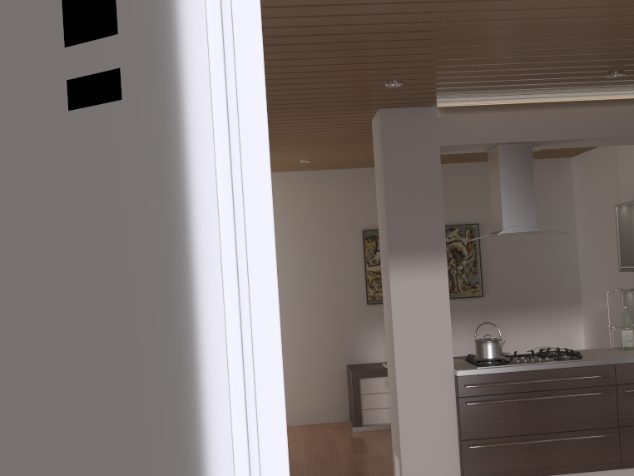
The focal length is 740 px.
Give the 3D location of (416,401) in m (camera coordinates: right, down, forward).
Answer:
(0.67, 1.11, 4.94)

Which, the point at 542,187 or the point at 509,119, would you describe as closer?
the point at 509,119

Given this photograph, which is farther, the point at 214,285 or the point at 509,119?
the point at 509,119

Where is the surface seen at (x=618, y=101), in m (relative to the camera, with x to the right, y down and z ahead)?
(2.12, -0.96, 5.13)

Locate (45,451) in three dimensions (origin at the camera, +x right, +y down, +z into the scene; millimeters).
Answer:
(-530, 417, 1449)

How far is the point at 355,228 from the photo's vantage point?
7.92 meters

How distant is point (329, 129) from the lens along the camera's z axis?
18.5 ft

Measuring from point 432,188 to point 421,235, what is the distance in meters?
0.33

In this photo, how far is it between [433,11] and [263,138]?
1874 millimetres

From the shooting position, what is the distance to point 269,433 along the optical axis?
4.92 ft

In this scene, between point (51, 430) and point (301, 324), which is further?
point (301, 324)

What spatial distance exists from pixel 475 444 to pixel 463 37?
2.72 metres

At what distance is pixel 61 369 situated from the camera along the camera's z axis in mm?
1457

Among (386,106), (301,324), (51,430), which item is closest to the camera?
(51,430)

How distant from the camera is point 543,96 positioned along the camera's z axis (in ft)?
16.2

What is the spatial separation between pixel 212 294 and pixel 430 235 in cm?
365

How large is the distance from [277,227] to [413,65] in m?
4.11

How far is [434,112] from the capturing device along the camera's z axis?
503cm

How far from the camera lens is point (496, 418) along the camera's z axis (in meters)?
4.88

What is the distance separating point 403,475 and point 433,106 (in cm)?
251

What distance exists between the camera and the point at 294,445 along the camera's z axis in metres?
6.90

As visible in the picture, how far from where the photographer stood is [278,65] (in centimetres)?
383

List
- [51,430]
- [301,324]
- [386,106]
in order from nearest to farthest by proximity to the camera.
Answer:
[51,430], [386,106], [301,324]
